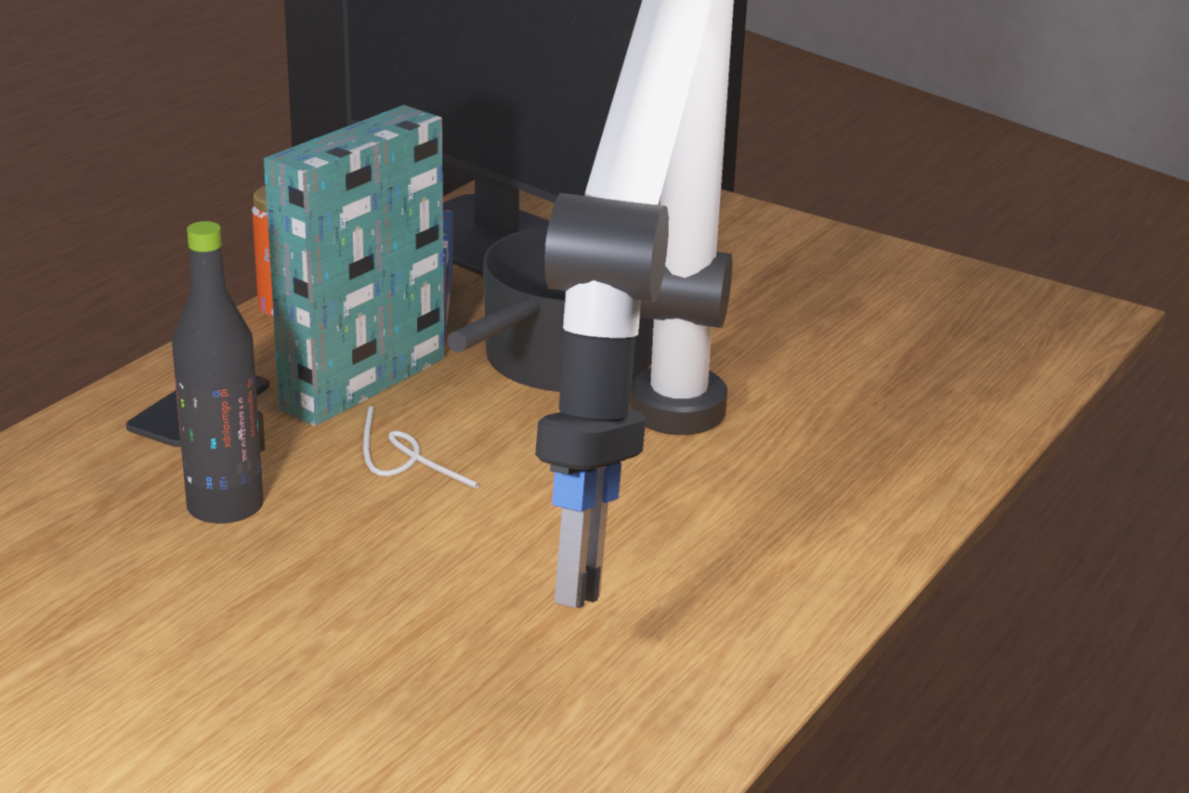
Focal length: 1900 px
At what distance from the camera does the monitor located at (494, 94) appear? Depth: 2.35 m.
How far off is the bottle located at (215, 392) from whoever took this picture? Close to 1.80 m.
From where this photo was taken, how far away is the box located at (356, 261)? Looks like 2.00 m.
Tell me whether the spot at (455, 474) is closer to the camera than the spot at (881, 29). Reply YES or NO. YES
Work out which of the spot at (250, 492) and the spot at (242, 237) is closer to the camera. Going with the spot at (250, 492).
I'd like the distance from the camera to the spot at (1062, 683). About 3.00 m from the camera.
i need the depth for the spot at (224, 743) The spot at (224, 743) sits about 1.59 m away.
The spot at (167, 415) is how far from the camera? Maybe 2.03 m.
